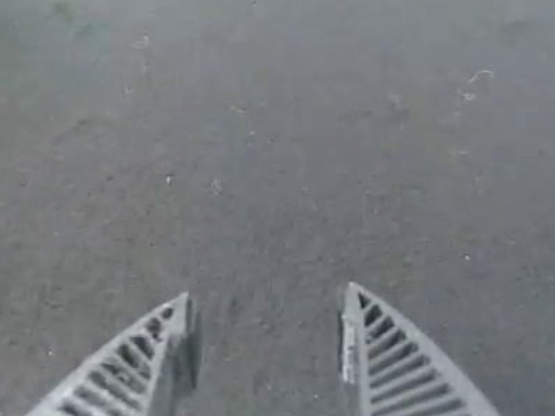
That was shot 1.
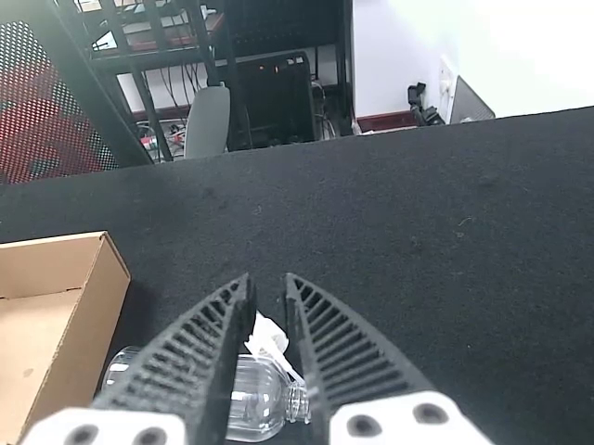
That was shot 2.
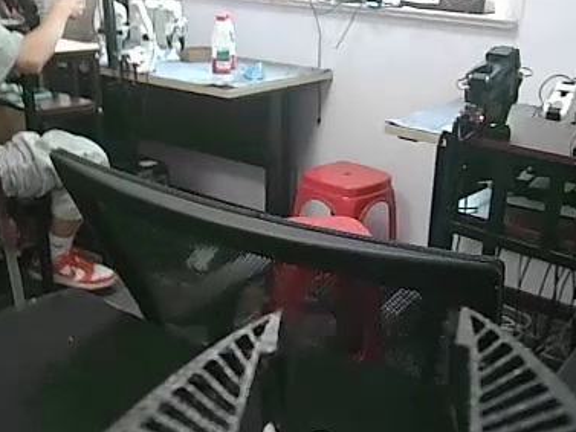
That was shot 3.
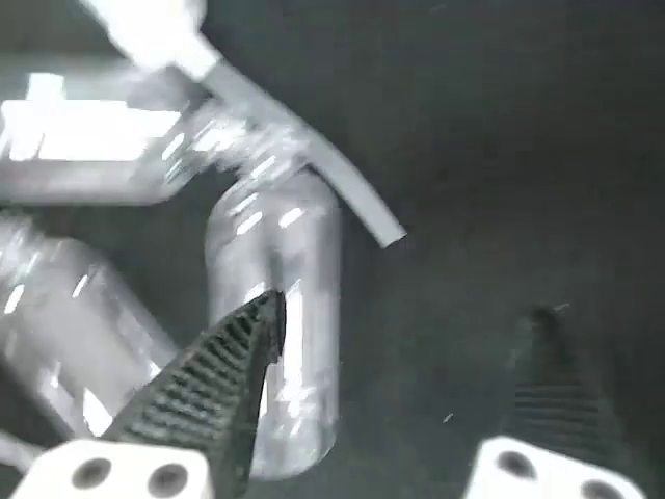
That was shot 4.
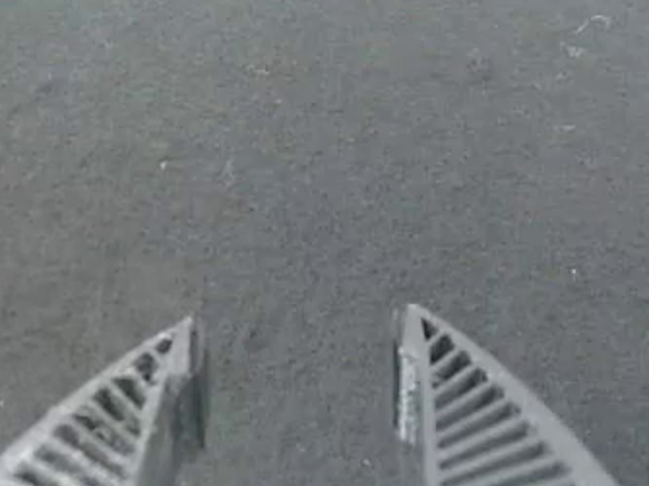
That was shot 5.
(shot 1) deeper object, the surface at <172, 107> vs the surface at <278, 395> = surface at <172, 107>
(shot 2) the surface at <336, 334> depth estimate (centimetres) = 10.7
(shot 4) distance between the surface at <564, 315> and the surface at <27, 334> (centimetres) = 21.9
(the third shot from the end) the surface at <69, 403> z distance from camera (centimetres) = 63.4
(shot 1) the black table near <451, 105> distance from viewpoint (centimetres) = 31.3
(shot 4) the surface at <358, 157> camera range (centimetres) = 18.6
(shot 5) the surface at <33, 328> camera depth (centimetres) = 23.6
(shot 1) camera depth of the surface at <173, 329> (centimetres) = 11.9
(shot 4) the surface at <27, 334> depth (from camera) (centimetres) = 19.8
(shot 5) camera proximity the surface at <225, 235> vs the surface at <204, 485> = surface at <204, 485>
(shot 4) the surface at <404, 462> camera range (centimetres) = 19.3
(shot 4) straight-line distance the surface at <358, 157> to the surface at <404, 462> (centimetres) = 12.5
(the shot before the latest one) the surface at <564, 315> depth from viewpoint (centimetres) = 18.4
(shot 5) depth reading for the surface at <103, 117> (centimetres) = 29.3
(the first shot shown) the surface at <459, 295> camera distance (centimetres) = 23.6
